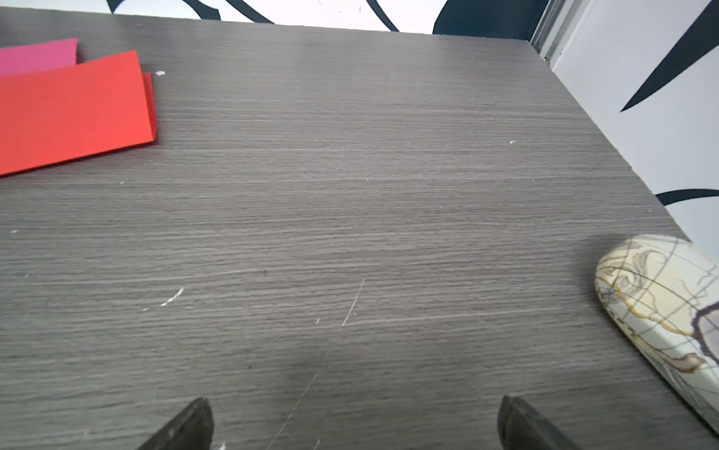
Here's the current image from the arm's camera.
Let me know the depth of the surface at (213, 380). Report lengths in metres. 0.127 m
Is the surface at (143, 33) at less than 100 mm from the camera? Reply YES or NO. NO
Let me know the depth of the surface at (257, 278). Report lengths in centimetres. 15.8 cm
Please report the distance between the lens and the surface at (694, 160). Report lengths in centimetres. 24.5 cm
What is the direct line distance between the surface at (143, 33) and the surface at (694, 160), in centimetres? 52.1 cm
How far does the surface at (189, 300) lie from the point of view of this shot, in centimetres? 14.8 cm
